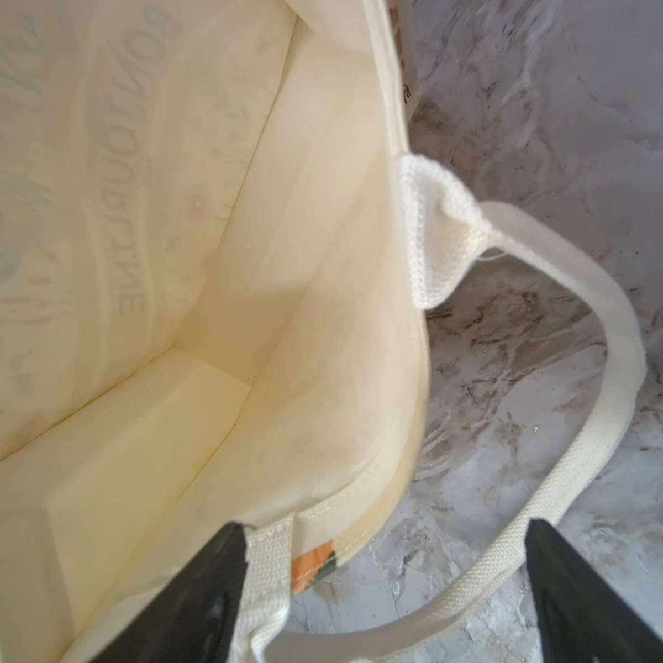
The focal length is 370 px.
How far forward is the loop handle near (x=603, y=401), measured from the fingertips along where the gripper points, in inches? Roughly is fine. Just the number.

4

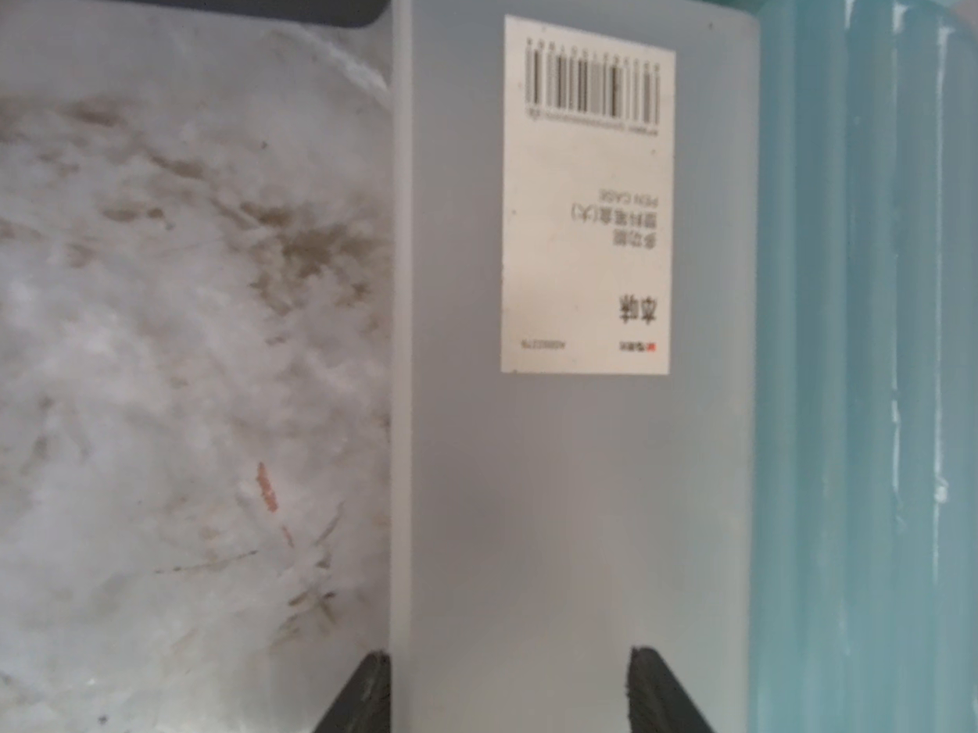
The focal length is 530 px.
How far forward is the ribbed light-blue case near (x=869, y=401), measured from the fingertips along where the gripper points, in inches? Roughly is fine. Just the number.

2

